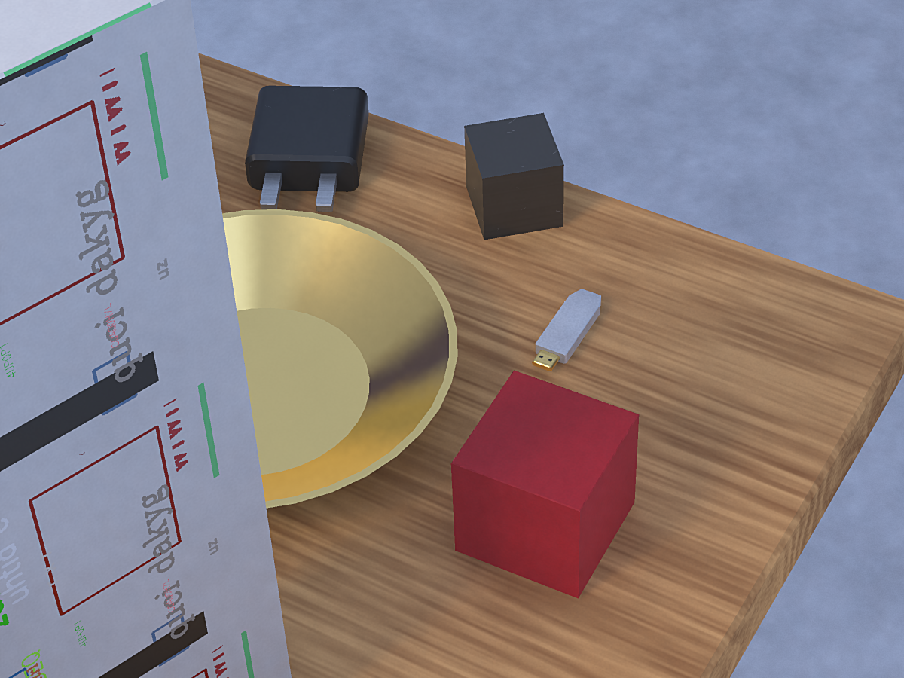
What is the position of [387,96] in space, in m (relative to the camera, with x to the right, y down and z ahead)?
(-0.067, -0.253, 2.156)

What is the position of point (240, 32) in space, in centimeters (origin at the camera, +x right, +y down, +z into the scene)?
(-22.8, -33.2, 224.0)

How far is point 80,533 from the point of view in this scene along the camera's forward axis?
535mm

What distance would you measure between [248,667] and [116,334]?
6.18 inches

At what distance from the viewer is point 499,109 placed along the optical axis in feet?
7.00

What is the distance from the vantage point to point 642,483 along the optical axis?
72.1cm

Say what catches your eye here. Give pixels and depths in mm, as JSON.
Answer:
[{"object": "plug", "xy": [306, 142], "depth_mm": 824}]

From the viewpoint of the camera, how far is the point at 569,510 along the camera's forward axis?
65.6 cm

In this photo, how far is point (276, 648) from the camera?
626mm

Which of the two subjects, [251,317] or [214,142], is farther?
[214,142]

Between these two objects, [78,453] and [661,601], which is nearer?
[78,453]

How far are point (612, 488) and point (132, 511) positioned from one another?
0.638 ft

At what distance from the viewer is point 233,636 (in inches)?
23.90

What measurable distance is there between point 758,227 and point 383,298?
4.187 feet

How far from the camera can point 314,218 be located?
2.574 feet

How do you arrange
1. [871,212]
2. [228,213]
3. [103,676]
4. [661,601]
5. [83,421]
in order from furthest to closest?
1. [871,212]
2. [228,213]
3. [661,601]
4. [103,676]
5. [83,421]

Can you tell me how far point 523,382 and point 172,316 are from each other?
0.21 meters

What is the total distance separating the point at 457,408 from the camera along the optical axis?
2.453 ft
